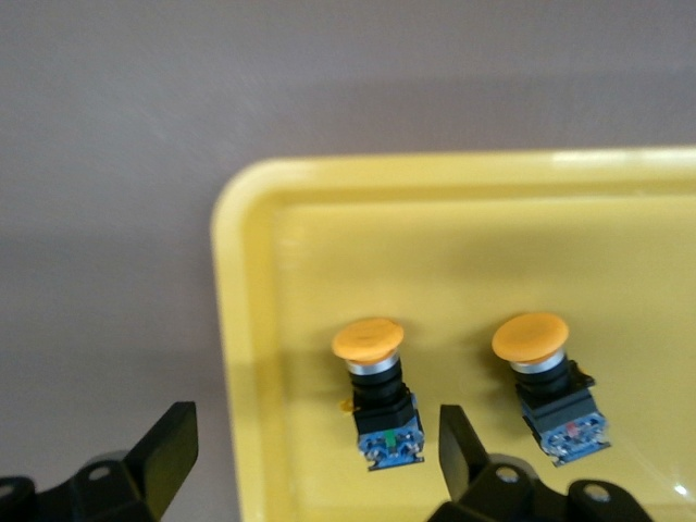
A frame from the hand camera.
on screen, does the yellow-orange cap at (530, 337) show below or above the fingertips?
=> above
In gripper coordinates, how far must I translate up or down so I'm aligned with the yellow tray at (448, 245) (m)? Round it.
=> 0.06 m up
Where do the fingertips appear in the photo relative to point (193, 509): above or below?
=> above
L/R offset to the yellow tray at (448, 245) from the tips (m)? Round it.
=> 0.07 m right
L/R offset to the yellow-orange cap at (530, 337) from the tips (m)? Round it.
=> 0.11 m right
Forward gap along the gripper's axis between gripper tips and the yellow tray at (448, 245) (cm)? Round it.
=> 8 cm
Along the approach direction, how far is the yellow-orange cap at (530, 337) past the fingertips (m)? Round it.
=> 0.06 m
